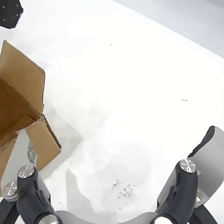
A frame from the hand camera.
Operator: Would you say pixel (191,13) is behind pixel (186,123), depth-wise, from the camera's view?
Robot: yes
Operator: how far between pixel (191,13) and pixel (190,93)
Use centimetres. Number only.
Robot: 191.7
Operator: Now find how far pixel (166,208) is from pixel (193,4). Use centimetres. Number only.
Robot: 236.1
Operator: Q: distance between pixel (27,7) and pixel (186,123) (centimetres)? Number only.
Robot: 46.0
Operator: Which is closer to where the photo was taken from, pixel (166,208) or pixel (193,4)?
Robot: pixel (166,208)
Operator: Find the distance between pixel (115,54) and the camera. Use centimetres. Number only.
Robot: 31.0
Operator: Give me the range from the camera to pixel (190,93). Use centimetres. Number only.
Robot: 26.2
